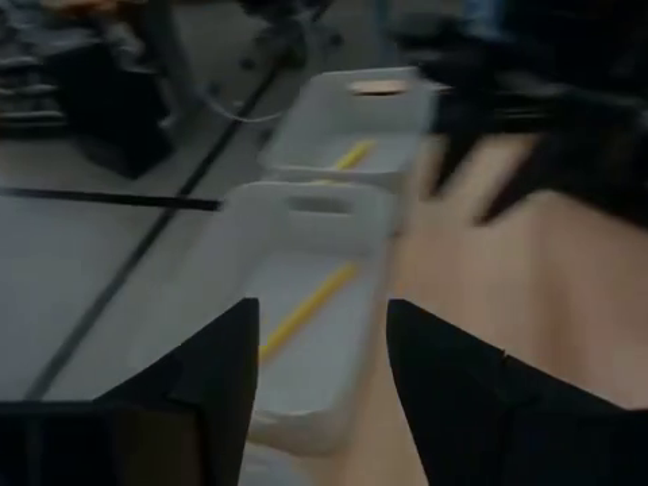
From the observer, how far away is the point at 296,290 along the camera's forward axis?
391 millimetres

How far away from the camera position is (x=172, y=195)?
198.1 centimetres

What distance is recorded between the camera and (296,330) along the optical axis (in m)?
0.362

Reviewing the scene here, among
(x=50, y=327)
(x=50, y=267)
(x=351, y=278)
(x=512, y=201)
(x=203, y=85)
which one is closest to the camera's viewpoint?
(x=512, y=201)

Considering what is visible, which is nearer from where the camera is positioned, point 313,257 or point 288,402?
point 288,402

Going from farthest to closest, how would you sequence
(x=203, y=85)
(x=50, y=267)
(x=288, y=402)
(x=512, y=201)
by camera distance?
1. (x=203, y=85)
2. (x=50, y=267)
3. (x=288, y=402)
4. (x=512, y=201)

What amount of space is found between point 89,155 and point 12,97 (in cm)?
71.2

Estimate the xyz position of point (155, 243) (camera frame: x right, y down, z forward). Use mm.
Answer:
(-692, 2, 1752)

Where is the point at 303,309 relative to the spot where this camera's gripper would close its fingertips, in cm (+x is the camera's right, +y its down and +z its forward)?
(-2.0, 3.6, 25.9)

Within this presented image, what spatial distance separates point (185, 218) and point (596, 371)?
1.730 meters

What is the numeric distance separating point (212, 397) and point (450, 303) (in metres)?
0.326

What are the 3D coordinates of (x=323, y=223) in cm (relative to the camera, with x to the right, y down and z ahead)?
(-0.1, -1.7, 39.1)

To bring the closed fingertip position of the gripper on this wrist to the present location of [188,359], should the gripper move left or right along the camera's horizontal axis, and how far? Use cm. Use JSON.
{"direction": "left", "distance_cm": 2.4}

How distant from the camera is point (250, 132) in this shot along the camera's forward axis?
226.5 centimetres

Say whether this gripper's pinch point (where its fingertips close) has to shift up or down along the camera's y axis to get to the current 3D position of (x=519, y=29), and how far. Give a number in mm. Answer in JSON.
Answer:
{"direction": "up", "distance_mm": 134}

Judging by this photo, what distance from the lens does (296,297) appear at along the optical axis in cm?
38.5

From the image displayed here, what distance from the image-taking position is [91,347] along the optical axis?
1.415 meters

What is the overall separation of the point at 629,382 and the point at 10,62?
9.469 ft

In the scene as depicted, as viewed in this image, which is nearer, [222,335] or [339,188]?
[222,335]

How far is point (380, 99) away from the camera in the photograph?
52.8 centimetres

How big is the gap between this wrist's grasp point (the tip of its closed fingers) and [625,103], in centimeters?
18.9

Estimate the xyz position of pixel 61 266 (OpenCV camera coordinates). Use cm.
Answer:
(-109.7, 9.8, 174.0)

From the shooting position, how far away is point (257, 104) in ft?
8.133

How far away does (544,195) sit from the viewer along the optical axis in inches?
17.15

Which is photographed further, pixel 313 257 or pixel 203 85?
pixel 203 85

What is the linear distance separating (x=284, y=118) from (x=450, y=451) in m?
2.369

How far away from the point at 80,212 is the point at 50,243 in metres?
0.206
